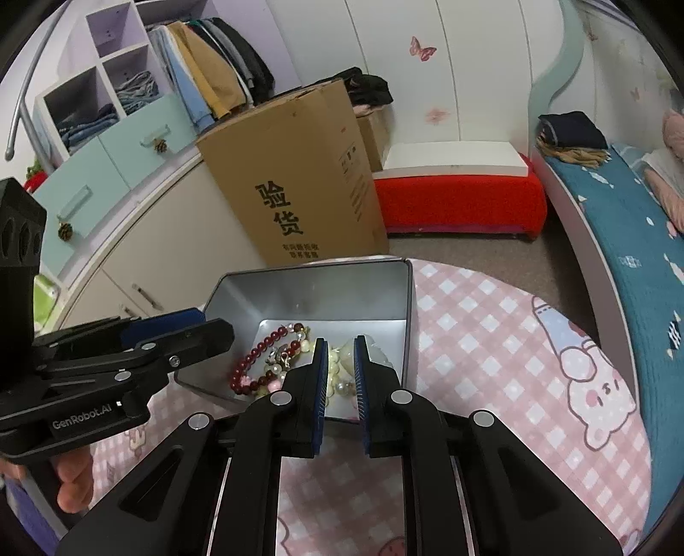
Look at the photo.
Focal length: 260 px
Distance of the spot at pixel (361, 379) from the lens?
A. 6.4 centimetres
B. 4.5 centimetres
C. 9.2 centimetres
C
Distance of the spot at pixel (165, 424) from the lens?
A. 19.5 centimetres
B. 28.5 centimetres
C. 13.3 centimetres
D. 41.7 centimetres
A
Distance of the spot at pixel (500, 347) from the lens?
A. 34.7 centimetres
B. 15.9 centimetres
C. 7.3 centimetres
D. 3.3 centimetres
B
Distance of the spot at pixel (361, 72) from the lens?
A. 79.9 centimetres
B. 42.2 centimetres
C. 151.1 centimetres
A
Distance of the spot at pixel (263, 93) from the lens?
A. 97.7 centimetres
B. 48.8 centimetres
A
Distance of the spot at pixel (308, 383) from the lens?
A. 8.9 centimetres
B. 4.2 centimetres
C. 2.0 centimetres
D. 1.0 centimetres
A
